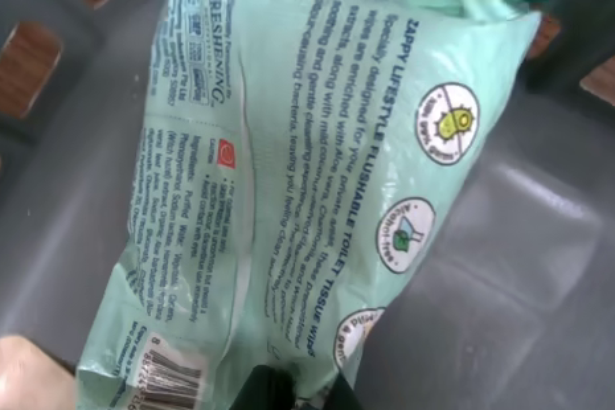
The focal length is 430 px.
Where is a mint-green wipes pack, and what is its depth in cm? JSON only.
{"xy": [308, 185], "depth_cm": 7.6}
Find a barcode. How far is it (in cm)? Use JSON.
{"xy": [175, 384], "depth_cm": 9.4}
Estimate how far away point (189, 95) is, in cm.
8.4
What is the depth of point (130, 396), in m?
0.096
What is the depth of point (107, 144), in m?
0.112
